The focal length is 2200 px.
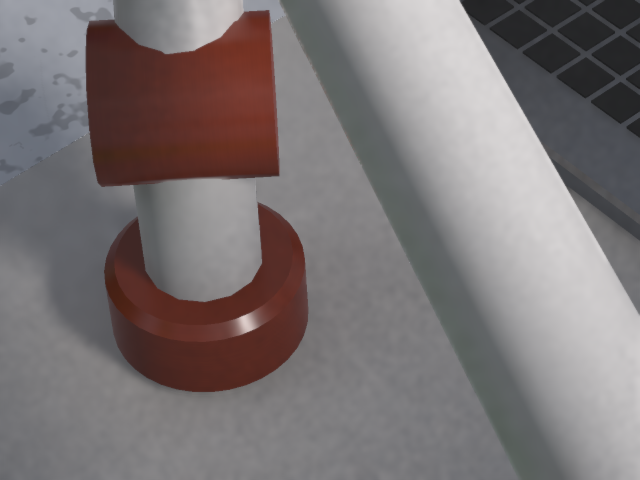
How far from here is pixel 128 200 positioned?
0.84 meters

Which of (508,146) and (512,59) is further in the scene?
(512,59)

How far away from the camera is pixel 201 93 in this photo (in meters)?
0.69

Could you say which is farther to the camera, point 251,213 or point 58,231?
point 58,231

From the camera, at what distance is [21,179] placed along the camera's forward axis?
33.33 inches

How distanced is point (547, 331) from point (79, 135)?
0.41m

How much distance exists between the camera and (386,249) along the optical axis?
81.4 centimetres

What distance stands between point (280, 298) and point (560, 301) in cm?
27.6

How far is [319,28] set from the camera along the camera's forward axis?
553 mm

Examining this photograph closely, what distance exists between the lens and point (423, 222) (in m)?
0.51

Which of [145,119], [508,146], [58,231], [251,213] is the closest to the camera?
[508,146]

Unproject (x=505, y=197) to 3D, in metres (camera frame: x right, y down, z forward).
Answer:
(0.043, -0.010, 0.505)

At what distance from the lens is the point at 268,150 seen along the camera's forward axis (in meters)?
0.69

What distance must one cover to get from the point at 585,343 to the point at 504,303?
0.071 feet

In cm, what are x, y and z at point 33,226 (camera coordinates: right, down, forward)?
(-10.8, -0.5, 82.9)

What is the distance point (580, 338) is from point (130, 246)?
31.7cm

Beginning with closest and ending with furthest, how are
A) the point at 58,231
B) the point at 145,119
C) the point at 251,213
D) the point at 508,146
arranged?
the point at 508,146 < the point at 145,119 < the point at 251,213 < the point at 58,231

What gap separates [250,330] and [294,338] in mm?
28

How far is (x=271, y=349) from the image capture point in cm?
76.2

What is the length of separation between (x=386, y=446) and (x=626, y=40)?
0.21 metres

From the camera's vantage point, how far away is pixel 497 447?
2.458 feet

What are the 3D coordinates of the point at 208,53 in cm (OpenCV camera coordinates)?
(-3.5, -5.8, 68.8)

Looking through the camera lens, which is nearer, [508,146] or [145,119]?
[508,146]
